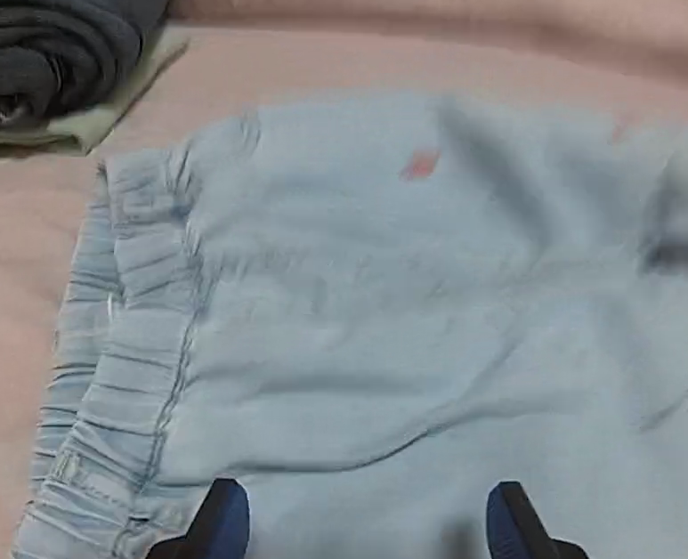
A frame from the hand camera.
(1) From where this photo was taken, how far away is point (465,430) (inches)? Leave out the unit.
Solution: 5.9
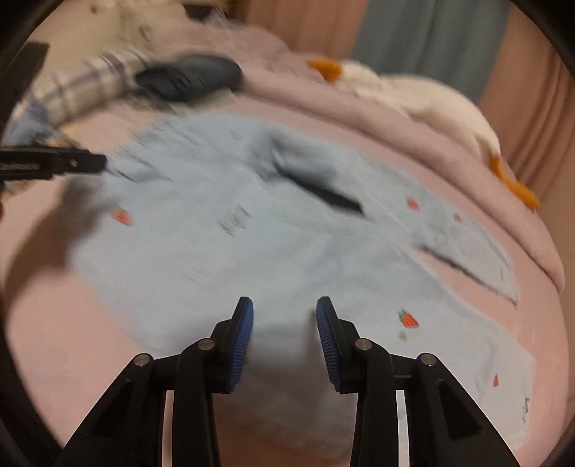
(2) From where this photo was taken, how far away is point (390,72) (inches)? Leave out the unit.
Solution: 29.8
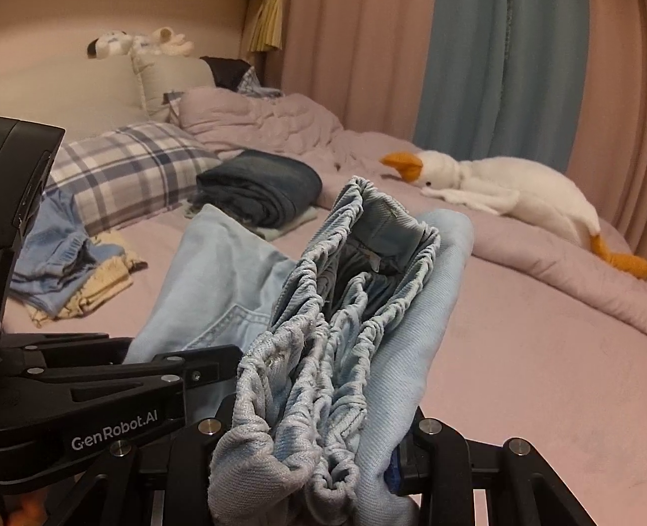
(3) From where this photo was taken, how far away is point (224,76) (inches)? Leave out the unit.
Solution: 36.9
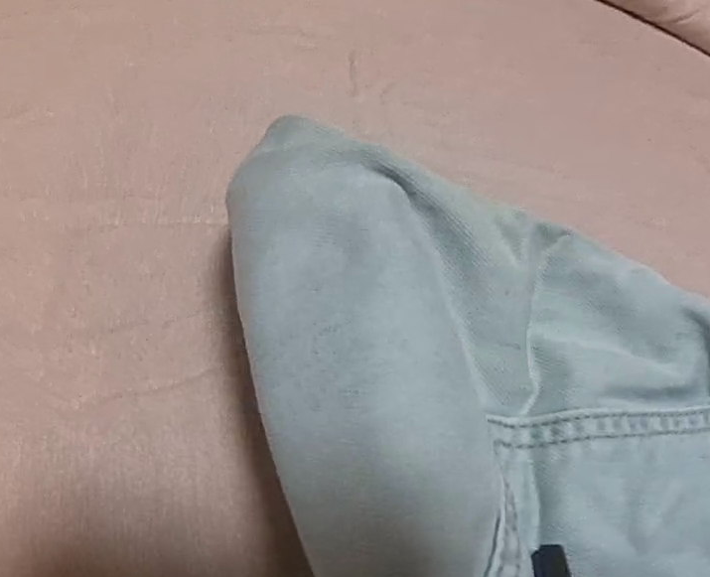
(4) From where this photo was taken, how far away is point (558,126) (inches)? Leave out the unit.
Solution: 10.6
